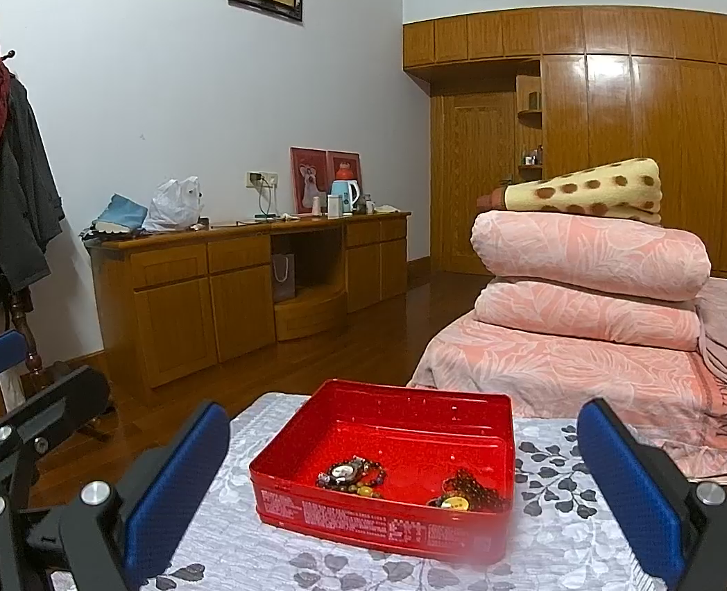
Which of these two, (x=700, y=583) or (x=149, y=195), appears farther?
(x=149, y=195)

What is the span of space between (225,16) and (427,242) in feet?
9.81

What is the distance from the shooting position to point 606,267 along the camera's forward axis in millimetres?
913

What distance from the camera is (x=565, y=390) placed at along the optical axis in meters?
0.82

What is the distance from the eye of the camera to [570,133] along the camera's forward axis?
9.619 feet

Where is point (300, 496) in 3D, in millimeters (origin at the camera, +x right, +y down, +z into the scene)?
(-61, 183, 358)

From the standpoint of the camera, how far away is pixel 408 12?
3481 mm

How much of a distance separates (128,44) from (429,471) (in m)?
2.23

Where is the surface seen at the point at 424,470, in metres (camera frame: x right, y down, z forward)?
(0.069, 0.209, 0.476)

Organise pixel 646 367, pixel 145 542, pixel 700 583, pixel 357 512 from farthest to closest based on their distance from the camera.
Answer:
pixel 646 367 → pixel 357 512 → pixel 145 542 → pixel 700 583

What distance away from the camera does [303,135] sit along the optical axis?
2769 mm

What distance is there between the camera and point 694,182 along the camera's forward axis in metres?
2.44

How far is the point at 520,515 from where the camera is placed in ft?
1.24

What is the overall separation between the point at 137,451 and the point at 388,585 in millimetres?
1315

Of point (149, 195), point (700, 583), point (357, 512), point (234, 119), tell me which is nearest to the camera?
point (700, 583)

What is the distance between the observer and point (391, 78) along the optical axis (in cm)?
350.4

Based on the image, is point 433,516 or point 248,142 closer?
point 433,516

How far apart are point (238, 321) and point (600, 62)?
10.550ft

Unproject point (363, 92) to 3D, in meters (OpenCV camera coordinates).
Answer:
(-0.029, -1.648, 3.211)

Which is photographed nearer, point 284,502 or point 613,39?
point 284,502

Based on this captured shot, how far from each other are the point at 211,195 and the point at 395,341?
130.8 cm

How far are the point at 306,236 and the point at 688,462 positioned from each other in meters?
2.26

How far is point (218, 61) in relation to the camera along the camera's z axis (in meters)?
2.09
